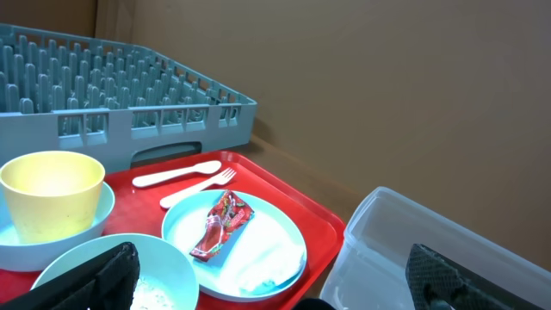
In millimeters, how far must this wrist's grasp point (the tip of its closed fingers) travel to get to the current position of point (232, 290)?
231

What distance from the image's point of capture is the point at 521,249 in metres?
0.495

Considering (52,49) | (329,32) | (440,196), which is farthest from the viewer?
(52,49)

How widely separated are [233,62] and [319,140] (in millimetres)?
317

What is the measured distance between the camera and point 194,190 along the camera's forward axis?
0.428 meters

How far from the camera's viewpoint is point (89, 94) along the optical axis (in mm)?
588

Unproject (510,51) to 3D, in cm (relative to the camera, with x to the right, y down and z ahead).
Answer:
(38.8, -16.8, 45.1)

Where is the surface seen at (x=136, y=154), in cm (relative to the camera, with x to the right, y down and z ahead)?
(-21.6, 0.1, 44.1)

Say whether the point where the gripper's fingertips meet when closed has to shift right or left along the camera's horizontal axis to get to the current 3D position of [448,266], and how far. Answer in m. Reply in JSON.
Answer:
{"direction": "right", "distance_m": 0.047}

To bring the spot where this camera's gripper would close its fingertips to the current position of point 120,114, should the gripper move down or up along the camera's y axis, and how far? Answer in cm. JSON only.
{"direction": "up", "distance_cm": 9.0}

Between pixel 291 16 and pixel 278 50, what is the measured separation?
0.259 feet

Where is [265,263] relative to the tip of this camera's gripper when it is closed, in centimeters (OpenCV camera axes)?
(-0.9, 9.9, 24.8)

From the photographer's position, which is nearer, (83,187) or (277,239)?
(83,187)

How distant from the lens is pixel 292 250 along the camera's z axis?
373 mm

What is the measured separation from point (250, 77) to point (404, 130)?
0.396m

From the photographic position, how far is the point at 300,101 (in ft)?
2.189

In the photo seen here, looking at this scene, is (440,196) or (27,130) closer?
(27,130)

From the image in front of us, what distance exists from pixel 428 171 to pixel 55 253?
58.7 centimetres

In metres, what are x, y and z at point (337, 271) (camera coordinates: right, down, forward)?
(0.070, 0.129, 0.305)

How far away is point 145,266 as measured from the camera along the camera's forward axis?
270 mm

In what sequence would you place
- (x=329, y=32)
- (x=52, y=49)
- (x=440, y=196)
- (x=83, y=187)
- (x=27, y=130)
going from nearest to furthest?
(x=83, y=187) < (x=27, y=130) < (x=440, y=196) < (x=329, y=32) < (x=52, y=49)

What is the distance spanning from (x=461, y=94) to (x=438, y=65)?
6.6 cm

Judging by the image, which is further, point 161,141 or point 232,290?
point 161,141

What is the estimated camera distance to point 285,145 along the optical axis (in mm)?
712

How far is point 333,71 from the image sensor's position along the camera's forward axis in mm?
612

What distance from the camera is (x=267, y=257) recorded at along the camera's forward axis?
0.353 meters

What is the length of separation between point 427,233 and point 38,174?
473 mm
